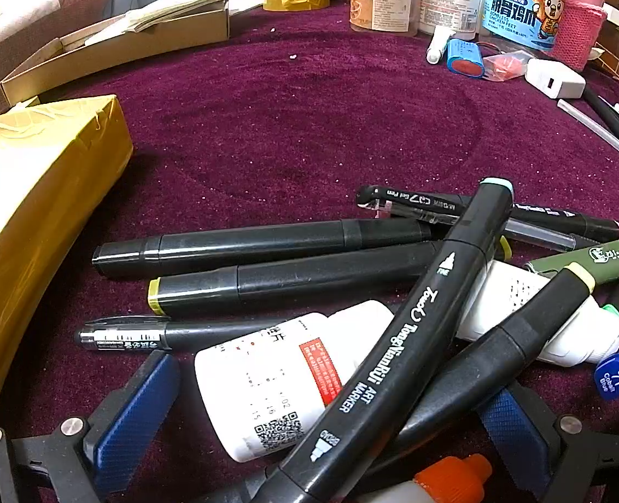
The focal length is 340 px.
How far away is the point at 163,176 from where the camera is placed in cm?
17.2

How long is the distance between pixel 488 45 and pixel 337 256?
33.6 centimetres

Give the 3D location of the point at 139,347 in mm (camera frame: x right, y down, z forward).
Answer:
(-63, 35, 109)

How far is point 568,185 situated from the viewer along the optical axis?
163 millimetres

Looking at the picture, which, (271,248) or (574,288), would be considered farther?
(271,248)

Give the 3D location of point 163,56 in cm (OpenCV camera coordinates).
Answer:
(-16.2, -21.5, 30.2)

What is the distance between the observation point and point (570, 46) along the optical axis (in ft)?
0.88

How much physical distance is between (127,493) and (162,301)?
0.07 m

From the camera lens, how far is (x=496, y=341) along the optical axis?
0.249 ft

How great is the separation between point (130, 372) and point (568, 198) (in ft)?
0.78

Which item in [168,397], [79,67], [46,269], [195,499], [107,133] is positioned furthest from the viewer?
[79,67]

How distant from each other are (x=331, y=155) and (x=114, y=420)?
157 mm

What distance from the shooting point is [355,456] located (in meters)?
0.06

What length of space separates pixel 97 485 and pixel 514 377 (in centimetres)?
10.8

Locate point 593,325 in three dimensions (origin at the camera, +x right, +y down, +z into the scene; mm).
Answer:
(99, 26, 85)

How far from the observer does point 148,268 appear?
12.3 cm

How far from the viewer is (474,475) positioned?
6.9cm

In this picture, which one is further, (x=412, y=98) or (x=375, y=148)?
(x=412, y=98)

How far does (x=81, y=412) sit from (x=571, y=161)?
31.0 cm

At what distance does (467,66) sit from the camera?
24.2 centimetres

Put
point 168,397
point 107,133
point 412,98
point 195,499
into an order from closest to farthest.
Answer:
point 195,499, point 168,397, point 107,133, point 412,98

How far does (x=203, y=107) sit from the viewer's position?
21.7 cm

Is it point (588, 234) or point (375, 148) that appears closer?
point (588, 234)
